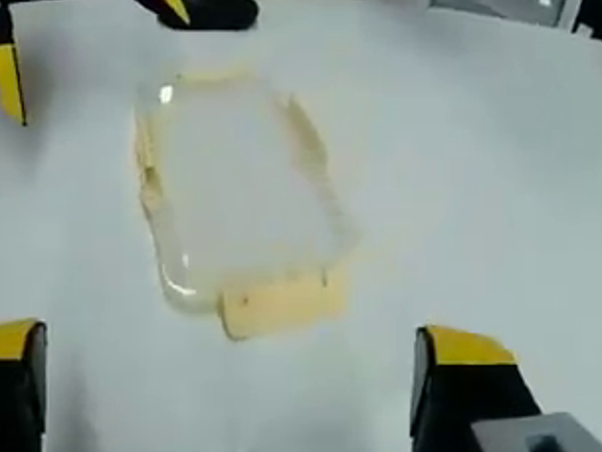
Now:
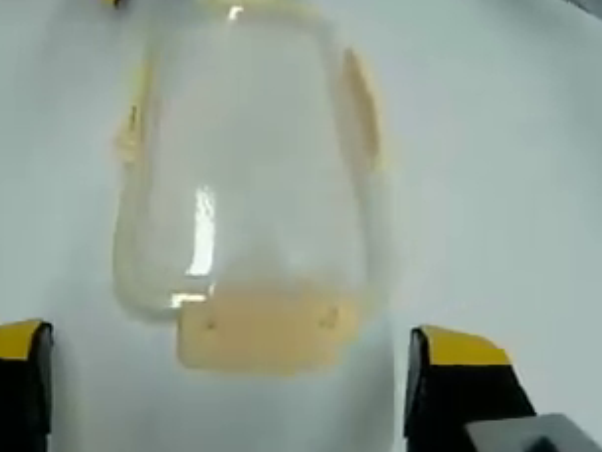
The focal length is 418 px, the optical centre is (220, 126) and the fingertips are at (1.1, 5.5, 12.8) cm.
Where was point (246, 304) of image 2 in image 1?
[266, 283]
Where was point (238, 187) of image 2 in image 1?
[233, 211]
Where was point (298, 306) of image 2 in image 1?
[300, 277]
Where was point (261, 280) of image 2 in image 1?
[268, 266]
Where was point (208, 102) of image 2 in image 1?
[194, 155]
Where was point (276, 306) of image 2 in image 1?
[285, 280]
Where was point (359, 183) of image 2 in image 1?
[318, 188]
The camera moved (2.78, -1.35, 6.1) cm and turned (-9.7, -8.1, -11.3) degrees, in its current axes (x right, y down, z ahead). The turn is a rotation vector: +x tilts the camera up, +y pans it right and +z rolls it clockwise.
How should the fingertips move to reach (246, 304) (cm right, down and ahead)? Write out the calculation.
Match in image 1: (266, 283)
Lens distortion: small
Corrected for the turn = (266, 283) rotated by (9.7, 8.1, 11.3) degrees = (299, 220)
Disparity in y = 220 - 304 = -84 px
Pixels from centre = 220 - 126 = 94 px
Depth = (focal length * move down - pixels from centre * move ahead) / disparity = (418 * (-1.35) - 94 * 6.1) / (-84) = (-564.3 - 573.4) / (-84) = -1137.7 / (-84) = 13.5 cm
Right of the camera: about 0.9 cm
Down from the camera: about 6.2 cm
From the fingertips = (right, down, depth) - fingertips = (0.9, 6.2, 13.5) - (1.1, 5.5, 12.8) = (-0.2, 0.7, 0.7) cm
Between the fingers? maybe
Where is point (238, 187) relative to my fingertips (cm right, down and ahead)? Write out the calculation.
Match in image 1: (233, 211)
Lens distortion: small
Corrected for the turn = (233, 211) rotated by (9.7, 8.1, 11.3) degrees = (282, 147)
Disparity in x = 282 - 238 = 44 px
Pixels from centre = 282 - 220 = 62 px
Depth = (focal length * move right - pixels from centre * move ahead) / disparity = (418 * 2.78 - 62 * 6.1) / 44 = (1162.04 - 378.2) / 44 = 783.84 / 44 = 17.8 cm
Right of the camera = (x - centre x) * depth / focal length = (238 - 220) * 17.8 / 418 = 0.8 cm
Down from the camera = (y - centre y) * depth / focal length = (187 - 126) * 17.8 / 418 = 2.6 cm
From the fingertips = (right, down, depth) - fingertips = (0.8, 2.6, 17.8) - (1.1, 5.5, 12.8) = (-0.3, -2.9, 5.0) cm
Between the fingers? no
